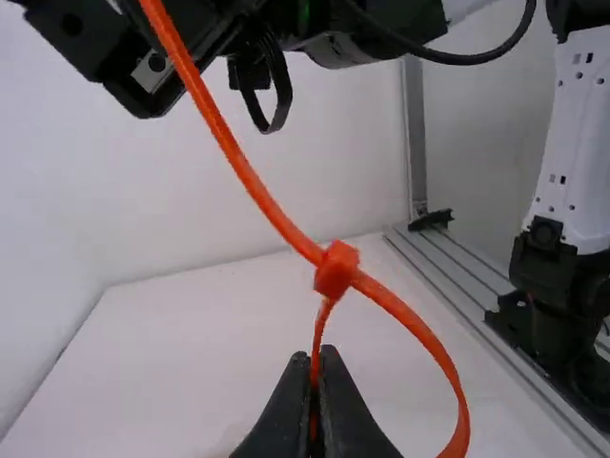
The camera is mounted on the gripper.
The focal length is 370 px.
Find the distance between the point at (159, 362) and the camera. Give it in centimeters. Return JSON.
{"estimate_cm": 59.8}

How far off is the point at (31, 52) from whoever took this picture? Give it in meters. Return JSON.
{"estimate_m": 0.699}

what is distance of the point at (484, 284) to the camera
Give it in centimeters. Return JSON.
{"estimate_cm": 61.4}

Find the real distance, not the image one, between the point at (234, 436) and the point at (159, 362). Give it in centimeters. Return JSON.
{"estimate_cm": 25.5}

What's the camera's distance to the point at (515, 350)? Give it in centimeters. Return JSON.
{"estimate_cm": 46.4}

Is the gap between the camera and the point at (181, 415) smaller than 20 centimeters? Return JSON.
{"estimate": false}

